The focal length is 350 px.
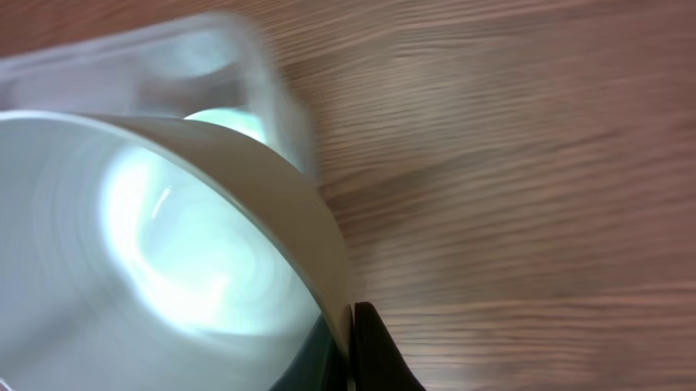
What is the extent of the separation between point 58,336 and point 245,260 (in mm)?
69

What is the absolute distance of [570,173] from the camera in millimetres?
258

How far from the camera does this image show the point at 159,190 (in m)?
0.127

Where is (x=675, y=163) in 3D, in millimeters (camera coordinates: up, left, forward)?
(22, -232, 245)

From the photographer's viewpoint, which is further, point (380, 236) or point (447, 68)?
point (380, 236)

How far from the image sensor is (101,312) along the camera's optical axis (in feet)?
0.430

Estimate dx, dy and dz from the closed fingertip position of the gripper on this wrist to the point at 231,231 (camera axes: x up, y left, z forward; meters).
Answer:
(0.021, 0.041, 0.033)

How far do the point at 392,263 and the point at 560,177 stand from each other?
0.143 m

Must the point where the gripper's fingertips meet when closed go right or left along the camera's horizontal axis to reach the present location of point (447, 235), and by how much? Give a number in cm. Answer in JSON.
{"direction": "right", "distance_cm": 8.1}

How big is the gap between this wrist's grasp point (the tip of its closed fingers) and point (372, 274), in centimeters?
20.3

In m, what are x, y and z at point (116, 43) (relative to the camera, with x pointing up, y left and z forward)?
(0.135, 0.204, 0.313)

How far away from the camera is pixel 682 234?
0.819ft

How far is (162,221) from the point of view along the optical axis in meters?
0.131

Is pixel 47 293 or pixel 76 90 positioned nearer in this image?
pixel 47 293

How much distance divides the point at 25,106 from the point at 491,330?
47.2cm

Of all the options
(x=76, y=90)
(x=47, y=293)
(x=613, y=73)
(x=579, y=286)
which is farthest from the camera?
(x=76, y=90)

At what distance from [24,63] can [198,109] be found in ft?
0.610

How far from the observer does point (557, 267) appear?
0.267 metres

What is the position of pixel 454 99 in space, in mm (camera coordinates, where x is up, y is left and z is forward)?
(72, -83, 267)

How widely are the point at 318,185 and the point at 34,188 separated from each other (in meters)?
0.197

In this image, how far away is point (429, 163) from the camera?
0.904ft

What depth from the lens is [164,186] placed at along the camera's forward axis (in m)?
0.126

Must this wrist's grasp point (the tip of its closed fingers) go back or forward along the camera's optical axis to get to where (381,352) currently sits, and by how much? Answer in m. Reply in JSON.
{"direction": "back", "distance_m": 0.029}

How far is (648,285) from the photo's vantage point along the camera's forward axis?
257mm

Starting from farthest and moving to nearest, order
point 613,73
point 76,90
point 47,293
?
1. point 76,90
2. point 613,73
3. point 47,293

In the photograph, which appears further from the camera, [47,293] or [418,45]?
[418,45]

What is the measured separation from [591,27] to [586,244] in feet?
0.512
